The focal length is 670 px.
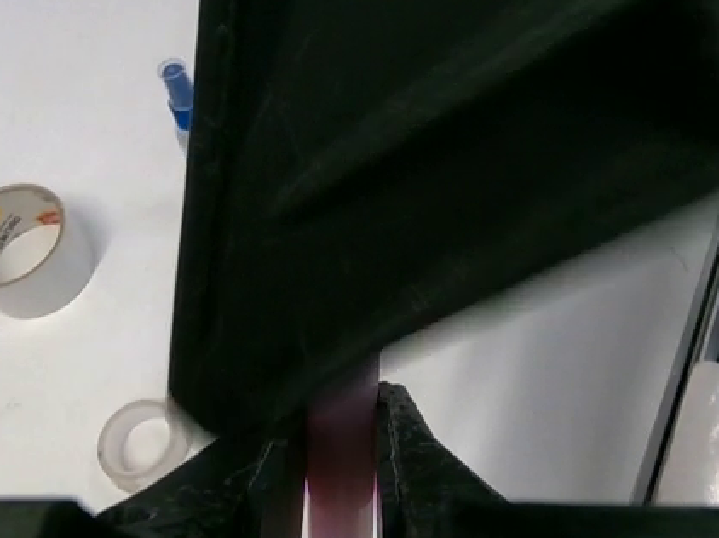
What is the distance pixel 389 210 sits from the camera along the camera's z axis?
0.092 m

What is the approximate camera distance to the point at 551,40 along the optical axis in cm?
8.0

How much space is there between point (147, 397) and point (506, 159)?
38.9 cm

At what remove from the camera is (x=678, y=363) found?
407mm

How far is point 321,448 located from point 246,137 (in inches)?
2.00

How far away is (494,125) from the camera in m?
0.089

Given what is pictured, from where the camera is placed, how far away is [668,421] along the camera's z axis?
0.390 metres

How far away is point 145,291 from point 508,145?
0.420 meters

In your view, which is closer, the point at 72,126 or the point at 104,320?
the point at 104,320

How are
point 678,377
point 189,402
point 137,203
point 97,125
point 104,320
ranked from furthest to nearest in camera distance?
1. point 97,125
2. point 137,203
3. point 104,320
4. point 678,377
5. point 189,402

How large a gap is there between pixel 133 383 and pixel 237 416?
1.202 ft

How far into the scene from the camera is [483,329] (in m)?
0.432

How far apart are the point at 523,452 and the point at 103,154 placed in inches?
15.49

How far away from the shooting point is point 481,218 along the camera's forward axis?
93 millimetres

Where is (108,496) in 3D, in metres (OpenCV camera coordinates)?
(-0.154, 0.139, 0.401)

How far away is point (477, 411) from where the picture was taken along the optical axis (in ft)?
1.327

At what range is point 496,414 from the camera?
1.319ft

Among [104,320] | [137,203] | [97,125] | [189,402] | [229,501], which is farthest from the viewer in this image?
[97,125]

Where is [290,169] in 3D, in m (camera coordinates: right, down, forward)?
(-0.009, -0.013, 0.089)

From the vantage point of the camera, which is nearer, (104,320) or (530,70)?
(530,70)

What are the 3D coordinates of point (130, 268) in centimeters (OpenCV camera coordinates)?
(-16.5, 0.0, 48.5)

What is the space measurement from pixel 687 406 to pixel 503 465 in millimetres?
115
